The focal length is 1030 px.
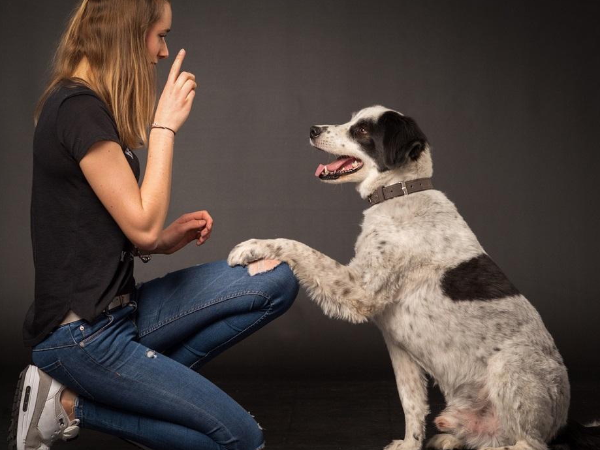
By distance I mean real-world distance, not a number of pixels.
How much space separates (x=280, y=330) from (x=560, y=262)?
1648 millimetres

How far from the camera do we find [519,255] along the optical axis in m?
5.76

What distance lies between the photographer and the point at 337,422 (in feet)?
13.3

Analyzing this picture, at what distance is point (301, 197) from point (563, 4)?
185 cm

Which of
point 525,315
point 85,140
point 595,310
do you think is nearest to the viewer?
point 85,140

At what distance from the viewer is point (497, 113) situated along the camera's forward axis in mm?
5836

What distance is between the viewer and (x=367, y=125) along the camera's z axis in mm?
3873

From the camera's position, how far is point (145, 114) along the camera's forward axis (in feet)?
11.0

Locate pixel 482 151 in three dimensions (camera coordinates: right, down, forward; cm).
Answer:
(104, -42, 581)

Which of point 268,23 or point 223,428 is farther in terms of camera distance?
point 268,23

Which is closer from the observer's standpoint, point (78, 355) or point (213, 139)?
point (78, 355)

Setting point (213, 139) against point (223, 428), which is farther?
point (213, 139)

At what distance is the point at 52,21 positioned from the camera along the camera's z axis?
19.1 ft

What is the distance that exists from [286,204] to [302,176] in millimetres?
184

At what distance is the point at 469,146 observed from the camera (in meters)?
5.81

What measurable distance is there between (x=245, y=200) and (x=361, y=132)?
1.98m

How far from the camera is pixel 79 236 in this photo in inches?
124

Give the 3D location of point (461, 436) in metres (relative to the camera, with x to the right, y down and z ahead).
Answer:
(0.58, 0.76, 3.65)

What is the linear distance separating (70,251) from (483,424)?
155 cm

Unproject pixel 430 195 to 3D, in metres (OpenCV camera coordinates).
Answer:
(0.49, -0.11, 3.80)

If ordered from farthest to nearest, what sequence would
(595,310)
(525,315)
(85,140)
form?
(595,310) > (525,315) > (85,140)

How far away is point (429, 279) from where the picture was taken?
144 inches

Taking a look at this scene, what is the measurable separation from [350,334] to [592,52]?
2138 millimetres
